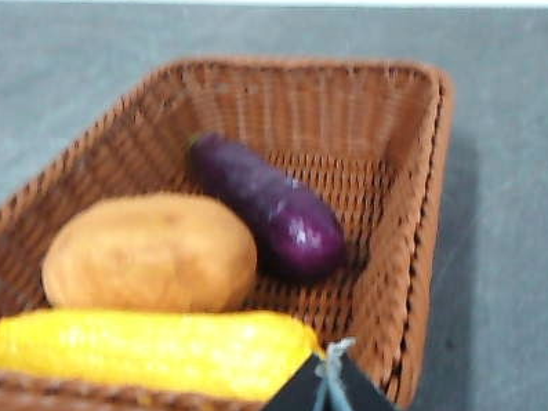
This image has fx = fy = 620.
Q1. which one is more distant point <134, 306> or point <406, 341>
A1. point <134, 306>

Q2. Report the depth value at the basket at <414, 193>. [m] Number only.
A2. 0.273

Q3. Checking: how far is point <490, 392> from my camera right now (m)? Number only.
A3. 0.257

Q4. How far is the potato at <148, 253> from where the picture was taken (m)? Number only.
A4. 0.254

Q5. does the corn cob at <152, 352> sit further than 0.4 meters away from the lens
A5. no

Q6. Please compute the straight-line distance between the eggplant at <267, 207> and the corn cob at <152, 352>. [m] Number only.
A6. 0.099

Q7. What's the range from the camera to the eggplant at <267, 207> (m)? Number only.
A7. 0.299

